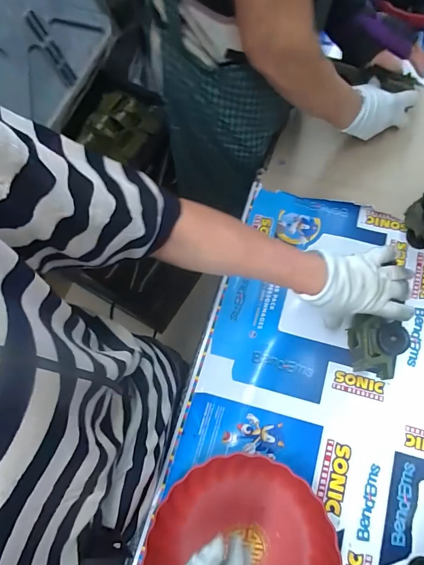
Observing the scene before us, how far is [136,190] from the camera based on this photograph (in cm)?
32.5

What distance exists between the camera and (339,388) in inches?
20.00

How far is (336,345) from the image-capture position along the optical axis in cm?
53.1

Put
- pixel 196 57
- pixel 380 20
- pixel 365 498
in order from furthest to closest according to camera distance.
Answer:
pixel 380 20 → pixel 196 57 → pixel 365 498

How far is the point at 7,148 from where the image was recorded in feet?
0.678

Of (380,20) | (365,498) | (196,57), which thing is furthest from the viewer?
(380,20)

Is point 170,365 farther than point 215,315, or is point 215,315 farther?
point 215,315

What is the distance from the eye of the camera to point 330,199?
61.7 centimetres

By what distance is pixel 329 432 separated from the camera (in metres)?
0.489

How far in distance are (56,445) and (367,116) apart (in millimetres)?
650

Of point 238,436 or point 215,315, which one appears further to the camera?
point 215,315

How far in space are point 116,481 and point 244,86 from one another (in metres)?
0.544

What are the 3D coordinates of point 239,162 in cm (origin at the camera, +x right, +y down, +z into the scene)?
(6.1, -23.0, 67.5)

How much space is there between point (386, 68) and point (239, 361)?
58.4cm

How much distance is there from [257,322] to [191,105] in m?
0.371

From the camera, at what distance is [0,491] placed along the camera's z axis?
0.628 ft

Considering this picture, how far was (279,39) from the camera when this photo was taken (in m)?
0.387

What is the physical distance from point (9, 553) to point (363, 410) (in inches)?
17.59

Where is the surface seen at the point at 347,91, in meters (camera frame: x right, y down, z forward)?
(0.204, -0.279, 0.499)

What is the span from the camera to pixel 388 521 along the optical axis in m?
0.436

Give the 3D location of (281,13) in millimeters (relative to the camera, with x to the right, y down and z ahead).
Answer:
(74, -271, 356)

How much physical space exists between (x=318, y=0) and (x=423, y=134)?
34.9 cm
